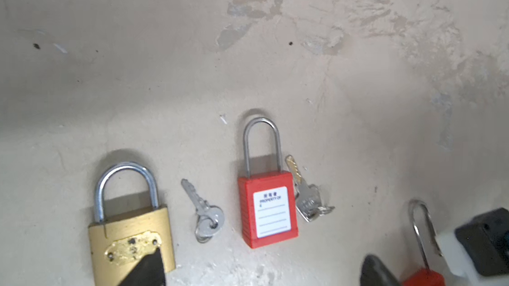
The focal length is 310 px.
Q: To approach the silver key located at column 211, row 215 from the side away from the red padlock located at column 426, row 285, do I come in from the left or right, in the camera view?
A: left
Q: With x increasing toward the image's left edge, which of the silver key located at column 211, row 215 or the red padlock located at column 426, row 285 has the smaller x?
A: the red padlock
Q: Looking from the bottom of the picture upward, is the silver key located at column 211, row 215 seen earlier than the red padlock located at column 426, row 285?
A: no
